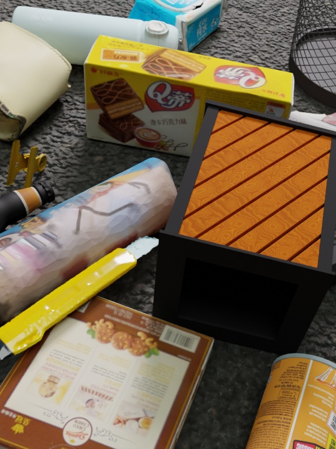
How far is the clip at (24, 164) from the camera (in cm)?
61.7
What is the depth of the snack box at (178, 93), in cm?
67.0
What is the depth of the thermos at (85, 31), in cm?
75.0
